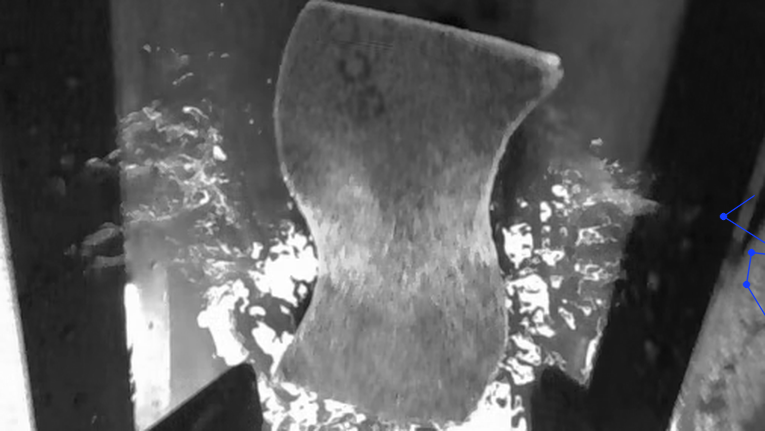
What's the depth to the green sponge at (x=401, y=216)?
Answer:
Approx. 14.8 cm.
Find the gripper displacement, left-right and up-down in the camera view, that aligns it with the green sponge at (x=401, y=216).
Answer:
Right: 0.2 cm; up: 0.7 cm.
